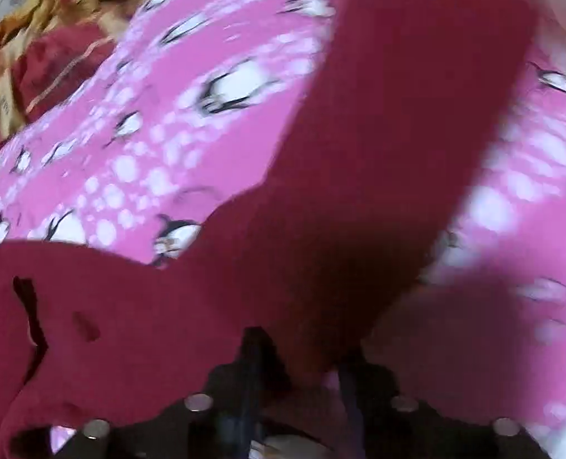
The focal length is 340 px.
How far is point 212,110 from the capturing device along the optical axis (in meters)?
0.220

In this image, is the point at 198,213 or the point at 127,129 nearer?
the point at 198,213

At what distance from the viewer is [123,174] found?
0.246 m

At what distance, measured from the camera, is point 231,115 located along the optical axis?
8.34 inches

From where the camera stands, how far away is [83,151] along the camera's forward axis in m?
0.288

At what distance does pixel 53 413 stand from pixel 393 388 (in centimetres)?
20.7

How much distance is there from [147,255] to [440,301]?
0.185 m

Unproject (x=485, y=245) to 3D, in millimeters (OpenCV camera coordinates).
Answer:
(87, 6, 129)

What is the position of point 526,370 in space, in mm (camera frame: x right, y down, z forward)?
(98, 56, 103)

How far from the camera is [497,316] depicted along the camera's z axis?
0.384ft

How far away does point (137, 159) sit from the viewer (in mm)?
244

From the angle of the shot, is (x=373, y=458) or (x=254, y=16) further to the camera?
(x=254, y=16)

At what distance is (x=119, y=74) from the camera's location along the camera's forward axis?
0.348m

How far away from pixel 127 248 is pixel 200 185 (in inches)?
3.08

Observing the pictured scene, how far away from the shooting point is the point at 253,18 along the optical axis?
0.253m

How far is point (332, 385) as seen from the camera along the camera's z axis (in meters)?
0.136

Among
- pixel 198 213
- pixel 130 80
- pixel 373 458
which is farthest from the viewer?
pixel 130 80

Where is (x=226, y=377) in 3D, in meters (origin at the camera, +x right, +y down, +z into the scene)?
(-0.016, 0.042, 0.089)

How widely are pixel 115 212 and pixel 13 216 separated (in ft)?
0.508

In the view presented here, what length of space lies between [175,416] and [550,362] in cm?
13.9

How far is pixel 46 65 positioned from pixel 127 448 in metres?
0.789

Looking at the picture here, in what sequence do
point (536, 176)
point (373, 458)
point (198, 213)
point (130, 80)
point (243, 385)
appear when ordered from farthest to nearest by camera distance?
point (130, 80), point (198, 213), point (536, 176), point (243, 385), point (373, 458)

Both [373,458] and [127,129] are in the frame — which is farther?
[127,129]
